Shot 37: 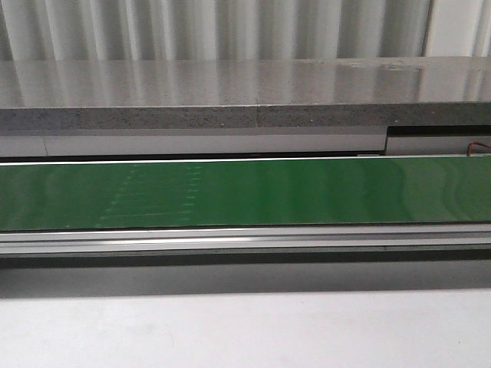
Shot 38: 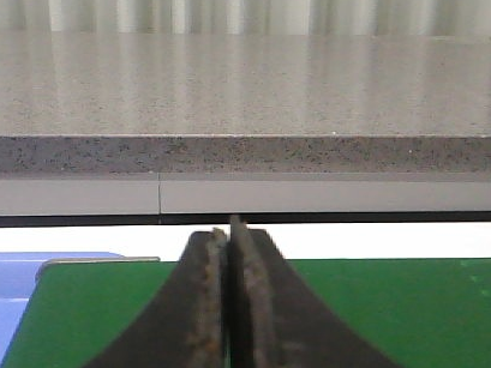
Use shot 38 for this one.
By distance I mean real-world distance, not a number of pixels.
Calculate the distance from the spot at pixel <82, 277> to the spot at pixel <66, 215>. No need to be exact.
Around 22 centimetres.
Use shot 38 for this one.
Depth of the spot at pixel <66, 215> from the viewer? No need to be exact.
Around 58 centimetres.
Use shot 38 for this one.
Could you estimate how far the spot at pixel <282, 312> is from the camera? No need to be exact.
Around 8 centimetres.
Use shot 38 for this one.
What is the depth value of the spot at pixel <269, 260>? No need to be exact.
Around 10 centimetres.
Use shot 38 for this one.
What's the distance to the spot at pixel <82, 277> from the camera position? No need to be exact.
Around 38 centimetres.
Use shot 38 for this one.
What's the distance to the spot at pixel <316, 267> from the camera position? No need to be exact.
Around 40 centimetres.
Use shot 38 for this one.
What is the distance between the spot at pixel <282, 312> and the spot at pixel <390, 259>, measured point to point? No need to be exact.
Around 34 centimetres.
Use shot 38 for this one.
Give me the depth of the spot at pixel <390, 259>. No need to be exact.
Around 41 centimetres.
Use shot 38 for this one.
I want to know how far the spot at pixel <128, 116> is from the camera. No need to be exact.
Around 60 centimetres.
